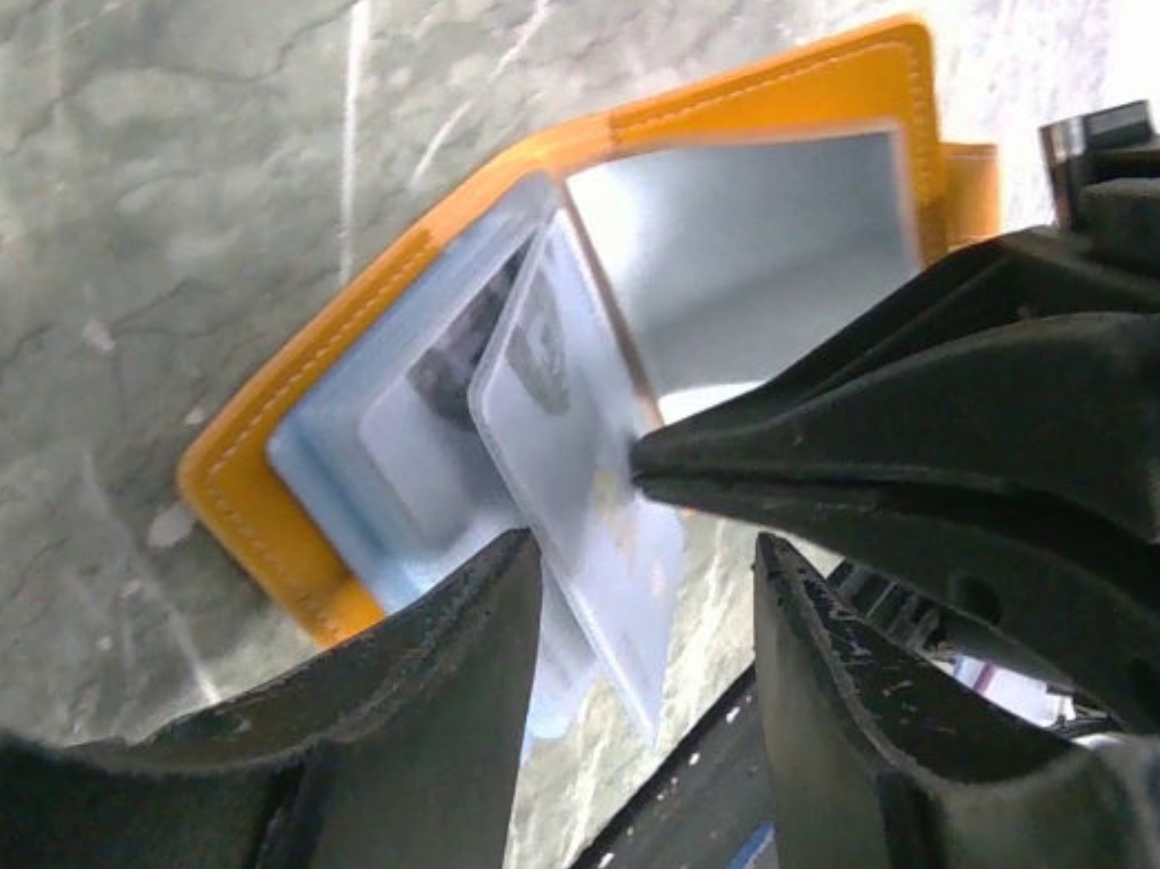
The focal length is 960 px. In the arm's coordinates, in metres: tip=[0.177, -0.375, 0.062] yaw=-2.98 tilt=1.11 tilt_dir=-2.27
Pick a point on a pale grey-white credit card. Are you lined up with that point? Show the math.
Pale grey-white credit card: pixel (558, 407)
Spot straight below the gripper: (645, 549)
Gap right in the image ≈ 0.014 m, after correcting for the viewing angle (in raw pixels, the point is left of the landing spot)
Gap up in the image ≈ 0.016 m
Image right, in the arm's axes = (cos(yaw), sin(yaw)) = (cos(-2.98), sin(-2.98)) = (-0.987, -0.161)
Image up, in the arm's axes = (-sin(yaw), cos(yaw)) = (0.161, -0.987)
Move = gap right * image right + gap up * image up = 0.014 * (-0.987, -0.161) + 0.016 * (0.161, -0.987) = (-0.011, -0.018) m
New position = tip + move = (0.177, -0.375) + (-0.011, -0.018) = (0.166, -0.393) m
Length of the move = sqrt((-0.011)^2 + (-0.018)^2) = 0.021 m
Lined up (within 0.02 m)? 0.021 >= 0.02, so no
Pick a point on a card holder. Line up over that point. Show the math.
Card holder: pixel (847, 85)
Spot straight below the gripper: (645, 549)
Gap right in the image ≈ 0.065 m
Gap up in the image ≈ 0.074 m
Image right, in the arm's axes = (cos(yaw), sin(yaw)) = (cos(-2.98), sin(-2.98)) = (-0.987, -0.161)
Image up, in the arm's axes = (-sin(yaw), cos(yaw)) = (0.161, -0.987)
Move = gap right * image right + gap up * image up = 0.065 * (-0.987, -0.161) + 0.074 * (0.161, -0.987) = (-0.052, -0.084) m
New position = tip + move = (0.177, -0.375) + (-0.052, -0.084) = (0.125, -0.459) m
Length of the move = sqrt((-0.052)^2 + (-0.084)^2) = 0.099 m
Lined up already (within 0.02 m)? 0.099 >= 0.02, so no
